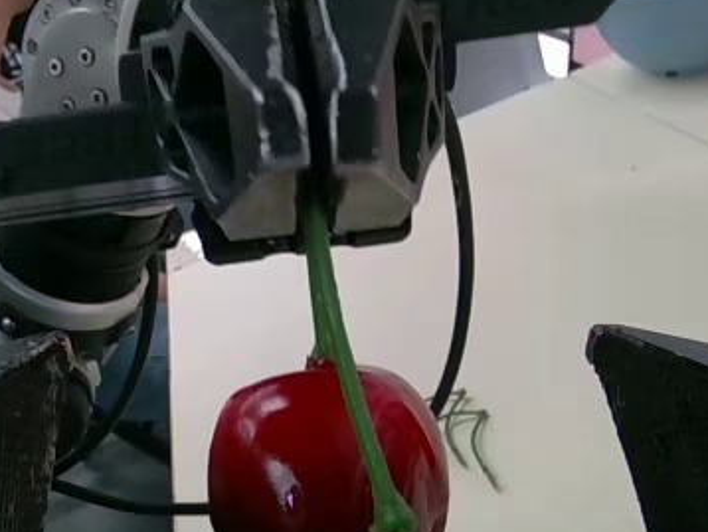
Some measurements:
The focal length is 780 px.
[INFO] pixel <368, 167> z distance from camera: 80 mm
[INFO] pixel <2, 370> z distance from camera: 78 mm
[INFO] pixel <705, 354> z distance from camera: 85 mm
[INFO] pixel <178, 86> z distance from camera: 93 mm
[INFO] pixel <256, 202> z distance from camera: 83 mm
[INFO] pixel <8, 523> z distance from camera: 74 mm
